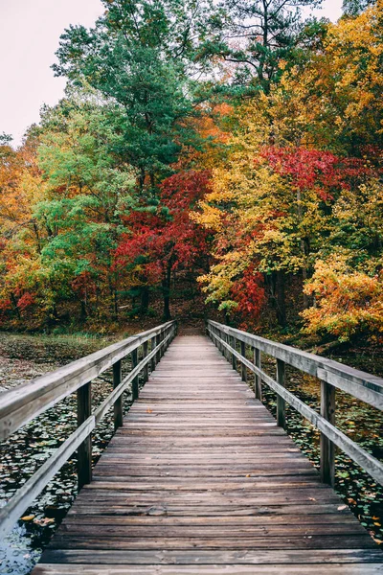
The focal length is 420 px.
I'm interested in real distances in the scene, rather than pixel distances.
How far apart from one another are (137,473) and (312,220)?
522 inches

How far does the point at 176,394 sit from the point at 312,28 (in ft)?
56.8

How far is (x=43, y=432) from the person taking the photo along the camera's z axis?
6879mm

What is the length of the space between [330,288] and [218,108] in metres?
18.8

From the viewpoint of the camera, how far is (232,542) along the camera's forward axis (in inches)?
97.4

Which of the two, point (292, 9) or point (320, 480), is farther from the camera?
point (292, 9)

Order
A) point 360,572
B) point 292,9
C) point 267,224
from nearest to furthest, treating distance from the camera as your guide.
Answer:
point 360,572 → point 267,224 → point 292,9

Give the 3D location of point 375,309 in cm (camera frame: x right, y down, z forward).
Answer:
(456, 53, 1027)

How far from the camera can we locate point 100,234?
20969 mm

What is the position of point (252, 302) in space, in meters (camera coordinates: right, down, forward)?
(2.54, 0.62, 17.36)

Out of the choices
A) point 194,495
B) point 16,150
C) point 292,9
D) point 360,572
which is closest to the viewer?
point 360,572

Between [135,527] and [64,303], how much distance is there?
26.3 meters

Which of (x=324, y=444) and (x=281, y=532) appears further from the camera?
(x=324, y=444)

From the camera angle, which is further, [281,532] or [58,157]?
[58,157]

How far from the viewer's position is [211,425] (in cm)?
502

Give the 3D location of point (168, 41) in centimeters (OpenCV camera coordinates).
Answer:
(-133, -1448, 2448)

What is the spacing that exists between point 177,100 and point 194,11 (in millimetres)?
7100

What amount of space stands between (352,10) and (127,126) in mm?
11591

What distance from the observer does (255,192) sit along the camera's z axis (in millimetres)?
15516

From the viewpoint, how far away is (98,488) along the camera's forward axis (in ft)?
10.6

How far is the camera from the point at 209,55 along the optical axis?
63.8 feet

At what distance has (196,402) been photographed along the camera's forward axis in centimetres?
620

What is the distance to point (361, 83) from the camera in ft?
46.6
